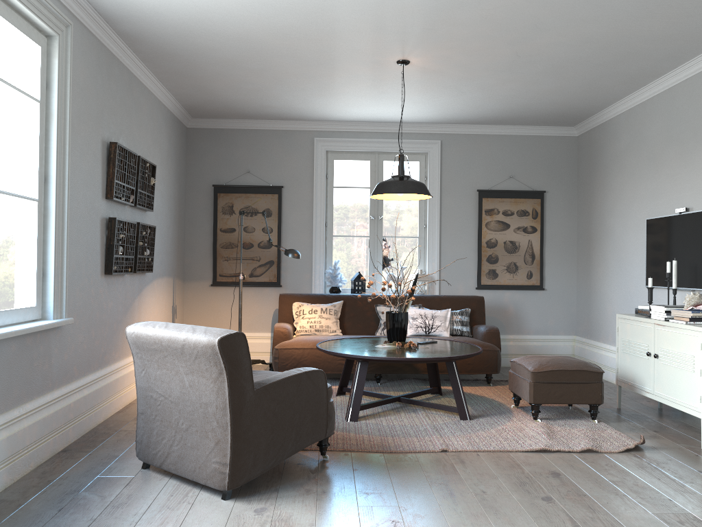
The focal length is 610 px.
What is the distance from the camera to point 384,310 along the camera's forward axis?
19.9 ft

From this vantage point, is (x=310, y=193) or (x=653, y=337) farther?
(x=310, y=193)

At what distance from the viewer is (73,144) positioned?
3.81 metres

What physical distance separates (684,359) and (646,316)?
2.41 feet

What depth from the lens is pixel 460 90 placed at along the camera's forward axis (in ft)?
18.3

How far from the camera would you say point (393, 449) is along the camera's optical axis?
367cm

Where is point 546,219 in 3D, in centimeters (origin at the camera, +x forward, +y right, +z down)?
(699, 224, -45)

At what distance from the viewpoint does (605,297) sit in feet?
20.5

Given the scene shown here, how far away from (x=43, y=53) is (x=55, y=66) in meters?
0.09

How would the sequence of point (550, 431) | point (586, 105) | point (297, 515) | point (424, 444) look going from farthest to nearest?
point (586, 105)
point (550, 431)
point (424, 444)
point (297, 515)

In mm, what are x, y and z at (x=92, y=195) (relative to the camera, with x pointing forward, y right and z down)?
(4138, -1757, -433)

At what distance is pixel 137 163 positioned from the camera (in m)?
4.91

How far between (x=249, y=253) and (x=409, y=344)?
2756 mm

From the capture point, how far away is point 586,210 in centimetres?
675

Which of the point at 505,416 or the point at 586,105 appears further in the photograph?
the point at 586,105

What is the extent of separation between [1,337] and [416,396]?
3257 millimetres

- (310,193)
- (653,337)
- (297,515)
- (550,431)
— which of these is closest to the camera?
(297,515)

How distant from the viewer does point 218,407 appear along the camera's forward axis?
287 centimetres

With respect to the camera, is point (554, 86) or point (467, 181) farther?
point (467, 181)

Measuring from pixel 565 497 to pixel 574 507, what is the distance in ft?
0.41

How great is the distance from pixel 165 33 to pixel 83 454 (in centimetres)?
285

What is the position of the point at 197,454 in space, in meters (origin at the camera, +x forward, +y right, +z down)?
(2.97, -0.75, 0.95)

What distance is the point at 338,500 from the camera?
9.44 feet
